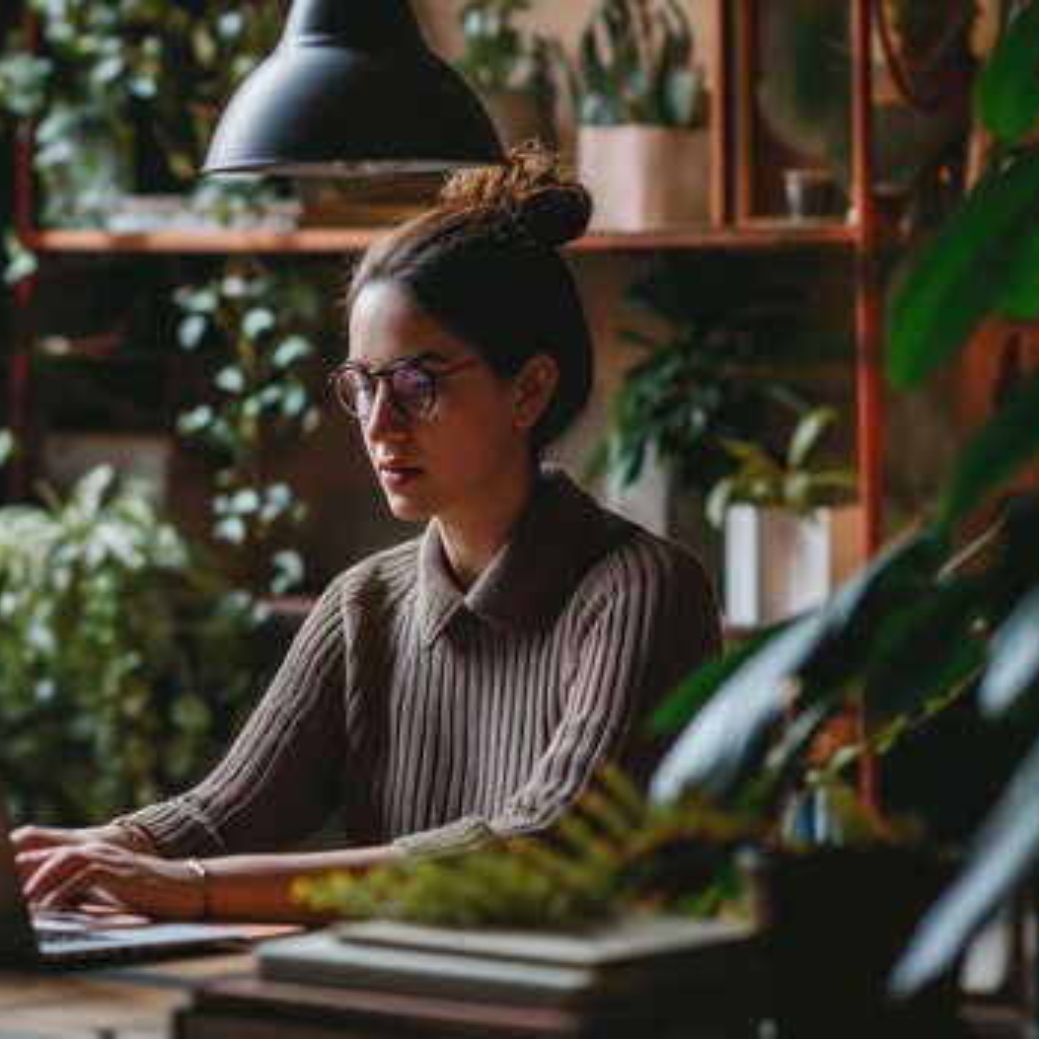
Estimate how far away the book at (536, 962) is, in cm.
181.0
